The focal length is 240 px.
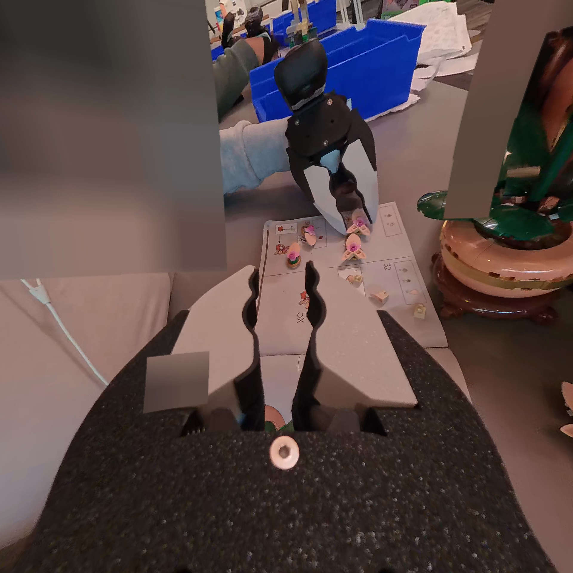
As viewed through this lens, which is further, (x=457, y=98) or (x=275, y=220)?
(x=457, y=98)

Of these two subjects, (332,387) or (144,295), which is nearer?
(332,387)

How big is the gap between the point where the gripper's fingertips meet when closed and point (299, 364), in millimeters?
109

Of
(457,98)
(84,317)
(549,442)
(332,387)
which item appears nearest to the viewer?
(332,387)

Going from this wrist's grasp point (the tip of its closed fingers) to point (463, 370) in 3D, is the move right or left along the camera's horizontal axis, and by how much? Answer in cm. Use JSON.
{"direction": "right", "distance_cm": 13.3}

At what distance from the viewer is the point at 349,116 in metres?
0.264

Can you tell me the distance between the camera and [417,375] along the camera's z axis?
0.069m

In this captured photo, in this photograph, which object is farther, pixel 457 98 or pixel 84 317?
pixel 457 98

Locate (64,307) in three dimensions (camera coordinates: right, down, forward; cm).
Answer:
(-18.5, 1.7, 20.0)

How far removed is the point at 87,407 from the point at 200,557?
0.690ft

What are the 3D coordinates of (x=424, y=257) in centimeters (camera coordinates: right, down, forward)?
(14.3, -3.0, 24.8)

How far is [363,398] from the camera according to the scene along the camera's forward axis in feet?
0.207

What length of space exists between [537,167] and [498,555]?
203mm

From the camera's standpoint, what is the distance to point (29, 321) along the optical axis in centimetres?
17.9

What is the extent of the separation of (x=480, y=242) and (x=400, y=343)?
0.127m

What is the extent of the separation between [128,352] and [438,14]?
0.916 metres

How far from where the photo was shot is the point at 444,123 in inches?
15.45

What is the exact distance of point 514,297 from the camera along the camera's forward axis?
0.524 feet

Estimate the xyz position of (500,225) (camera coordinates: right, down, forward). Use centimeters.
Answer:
(11.2, -3.2, 12.6)

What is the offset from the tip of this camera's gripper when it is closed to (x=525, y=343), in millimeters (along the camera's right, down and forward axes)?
(178, 52, 35)

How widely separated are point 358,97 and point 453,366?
485 mm

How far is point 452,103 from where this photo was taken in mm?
425

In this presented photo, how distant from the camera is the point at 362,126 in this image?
267 millimetres

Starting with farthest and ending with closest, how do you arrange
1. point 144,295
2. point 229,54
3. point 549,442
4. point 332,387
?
1. point 229,54
2. point 144,295
3. point 549,442
4. point 332,387

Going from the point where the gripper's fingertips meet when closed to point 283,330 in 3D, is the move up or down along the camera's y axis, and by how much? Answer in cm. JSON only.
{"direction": "down", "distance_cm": 5.5}

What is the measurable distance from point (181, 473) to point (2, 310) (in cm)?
22.0

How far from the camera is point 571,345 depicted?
16.9 centimetres
